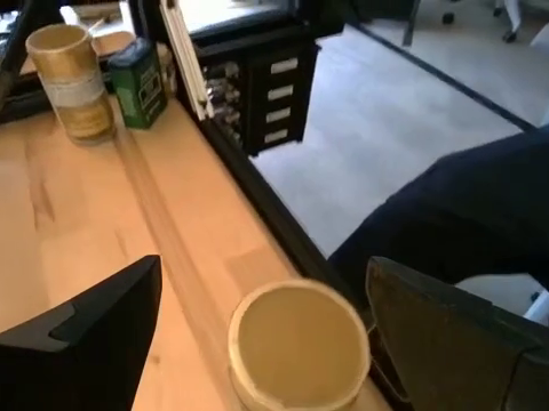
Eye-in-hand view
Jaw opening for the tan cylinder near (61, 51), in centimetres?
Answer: About 5.7cm.
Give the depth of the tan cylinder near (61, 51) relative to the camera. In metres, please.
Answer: About 0.339m.
